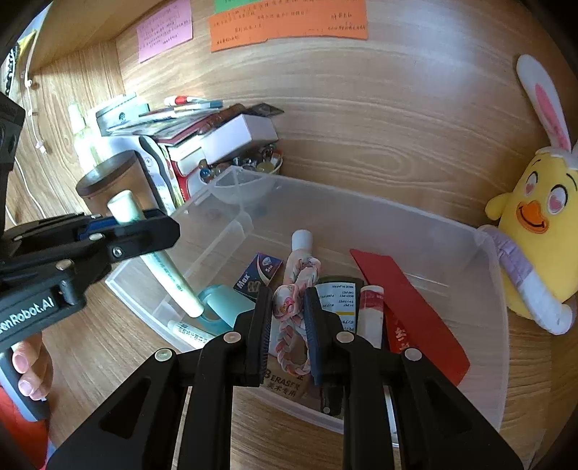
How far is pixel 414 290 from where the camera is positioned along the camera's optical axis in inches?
6.16

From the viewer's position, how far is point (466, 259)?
15.1 centimetres

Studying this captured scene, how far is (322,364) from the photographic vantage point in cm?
6.9

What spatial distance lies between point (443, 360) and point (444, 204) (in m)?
0.227

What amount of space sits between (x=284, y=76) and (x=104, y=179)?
23.8 centimetres

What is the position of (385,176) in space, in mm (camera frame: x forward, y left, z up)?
(259, -129, 81)

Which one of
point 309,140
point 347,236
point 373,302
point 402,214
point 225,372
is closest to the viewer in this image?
point 225,372

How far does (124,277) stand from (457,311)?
28.4 cm

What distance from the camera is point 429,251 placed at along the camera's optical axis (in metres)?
0.168

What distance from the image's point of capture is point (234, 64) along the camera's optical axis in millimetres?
227

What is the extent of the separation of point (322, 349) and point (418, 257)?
153 millimetres

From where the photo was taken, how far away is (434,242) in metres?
0.159

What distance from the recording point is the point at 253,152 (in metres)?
0.263

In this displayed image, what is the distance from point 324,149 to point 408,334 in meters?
0.240

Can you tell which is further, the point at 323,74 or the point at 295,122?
the point at 295,122

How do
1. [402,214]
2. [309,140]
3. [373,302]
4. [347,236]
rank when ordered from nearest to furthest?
[373,302] → [402,214] → [347,236] → [309,140]

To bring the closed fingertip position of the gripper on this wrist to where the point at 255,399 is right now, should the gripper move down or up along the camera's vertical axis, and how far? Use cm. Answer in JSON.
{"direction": "down", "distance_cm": 8.0}

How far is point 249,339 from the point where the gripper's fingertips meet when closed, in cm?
5.2

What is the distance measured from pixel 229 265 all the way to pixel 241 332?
0.147 metres

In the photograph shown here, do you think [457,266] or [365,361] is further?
[457,266]

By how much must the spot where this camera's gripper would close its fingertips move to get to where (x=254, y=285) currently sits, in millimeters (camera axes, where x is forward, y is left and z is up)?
(61, 28, -3)

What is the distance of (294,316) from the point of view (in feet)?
0.392

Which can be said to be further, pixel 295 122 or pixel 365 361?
pixel 295 122

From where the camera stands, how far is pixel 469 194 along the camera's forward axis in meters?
0.213

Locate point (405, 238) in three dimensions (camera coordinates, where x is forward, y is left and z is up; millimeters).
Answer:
(173, -103, 1)

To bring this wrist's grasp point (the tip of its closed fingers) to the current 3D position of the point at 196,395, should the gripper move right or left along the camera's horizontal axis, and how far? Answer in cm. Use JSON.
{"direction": "left", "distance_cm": 2.6}

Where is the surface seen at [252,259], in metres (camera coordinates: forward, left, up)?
(0.229, 0.034, -0.020)
